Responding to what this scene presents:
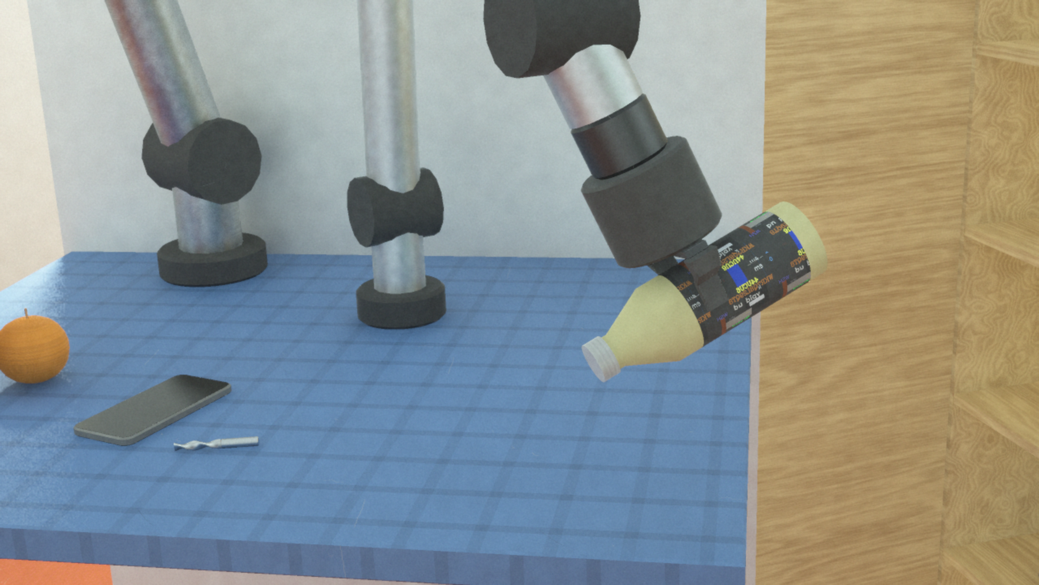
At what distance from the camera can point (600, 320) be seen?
1412 millimetres

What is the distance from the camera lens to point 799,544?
184.3 centimetres

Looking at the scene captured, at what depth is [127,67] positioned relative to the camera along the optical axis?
166.9cm

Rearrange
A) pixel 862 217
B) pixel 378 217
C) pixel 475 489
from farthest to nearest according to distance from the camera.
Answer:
pixel 862 217 > pixel 378 217 > pixel 475 489

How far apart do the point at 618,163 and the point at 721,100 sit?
2.275ft

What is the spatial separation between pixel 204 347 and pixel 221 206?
265 millimetres

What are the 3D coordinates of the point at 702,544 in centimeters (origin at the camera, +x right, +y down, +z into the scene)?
(13.0, 17.9, 93.9)

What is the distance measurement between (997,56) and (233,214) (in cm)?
97.4

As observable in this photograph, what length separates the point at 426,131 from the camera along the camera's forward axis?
1627mm

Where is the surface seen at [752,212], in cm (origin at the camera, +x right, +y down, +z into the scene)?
(27.9, -9.6, 158.8)

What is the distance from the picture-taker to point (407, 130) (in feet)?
4.472

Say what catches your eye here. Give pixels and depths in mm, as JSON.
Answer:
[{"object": "bottle", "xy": [679, 309], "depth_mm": 915}]

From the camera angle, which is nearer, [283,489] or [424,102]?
[283,489]

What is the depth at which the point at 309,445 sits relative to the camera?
3.702 feet

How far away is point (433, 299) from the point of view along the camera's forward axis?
1.412m

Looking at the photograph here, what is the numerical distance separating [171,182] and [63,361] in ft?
1.144

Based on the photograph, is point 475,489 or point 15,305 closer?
point 475,489

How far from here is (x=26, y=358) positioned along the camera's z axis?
4.137 ft
